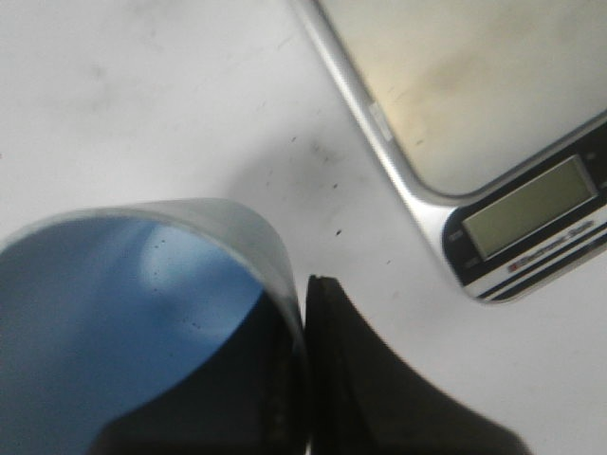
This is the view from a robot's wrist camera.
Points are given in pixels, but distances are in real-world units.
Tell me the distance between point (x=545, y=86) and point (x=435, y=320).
Around 11.9 centimetres.
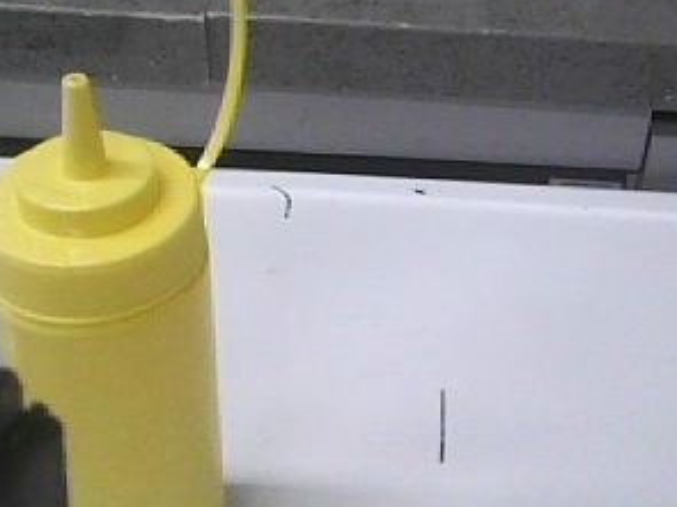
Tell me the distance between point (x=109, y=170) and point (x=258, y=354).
Around 20.3 centimetres.
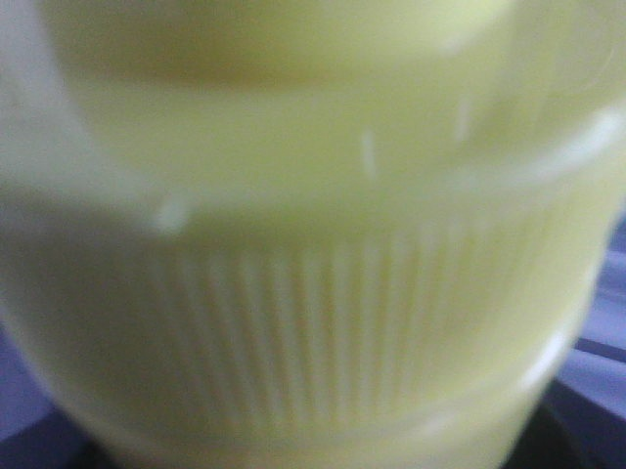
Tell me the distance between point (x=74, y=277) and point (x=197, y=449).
Around 5.4 centimetres.
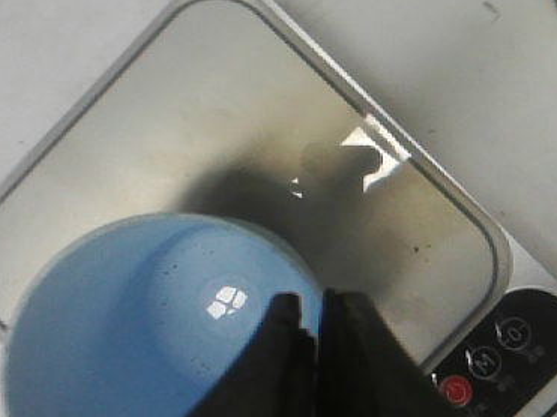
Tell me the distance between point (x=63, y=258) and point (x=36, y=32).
Around 14.8 centimetres.
